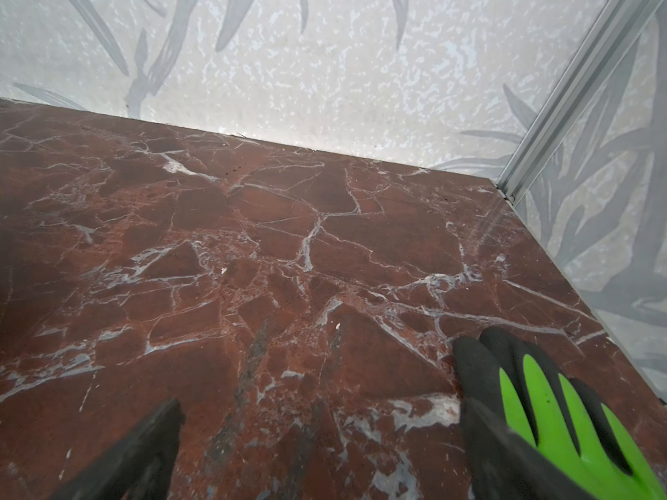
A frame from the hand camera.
<question>Straight-line distance, the spot at pixel x=137, y=210 to the spot at pixel x=214, y=471? (Unit: meters) Return JSON.</question>
<answer>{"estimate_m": 0.223}</answer>
<question>So how far away from us is the spot at pixel x=490, y=85 in this picture? (Unit: meters) Return JSON.</question>
<answer>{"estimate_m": 0.409}</answer>
<question>Work out how far the spot at pixel x=490, y=85 is from the spot at pixel x=640, y=43. (Unit: meters) Return JSON.</question>
<answer>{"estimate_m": 0.144}</answer>
<question>What is the range offset of the spot at pixel x=107, y=80 behind the spot at pixel x=243, y=381? (Unit: meters) Return JSON.</question>
<answer>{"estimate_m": 0.210}</answer>
<question>How far back from the lens is the spot at pixel x=472, y=429? (Unit: meters) Return JSON.</question>
<answer>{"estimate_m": 0.088}</answer>
<question>The spot at pixel x=640, y=43 is further than the spot at pixel x=137, y=210 by how much? (Unit: meters) Return JSON.</question>
<answer>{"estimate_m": 0.087}</answer>
<question>Can you measure the spot at pixel x=107, y=80 to the spot at pixel x=472, y=429? (Unit: meters) Return JSON.</question>
<answer>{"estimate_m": 0.544}</answer>
<question>Tell me the distance from the camera to the spot at pixel x=214, y=471. (Unit: meters) Return JSON.</question>
<answer>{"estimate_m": 0.139}</answer>
